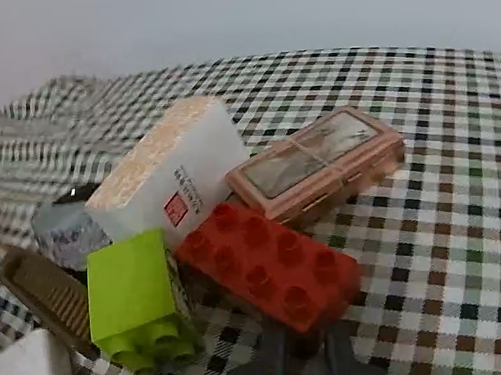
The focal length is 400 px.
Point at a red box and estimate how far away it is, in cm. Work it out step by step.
Location: (294, 278)
Opposite edges: (249, 302), (290, 229)
Apparent span = √((290 − 249)² + (302 − 229)²) = 84 px
True span ≈ 2.8 cm
Distance from the camera = focal length × true span ÷ apparent span = 400 × 2.8 ÷ 84 = 13.3 cm
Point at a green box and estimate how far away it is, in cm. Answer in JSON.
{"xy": [141, 324], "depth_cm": 10.6}
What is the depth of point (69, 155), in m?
0.245
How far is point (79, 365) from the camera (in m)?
0.136
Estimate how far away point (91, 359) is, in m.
0.134
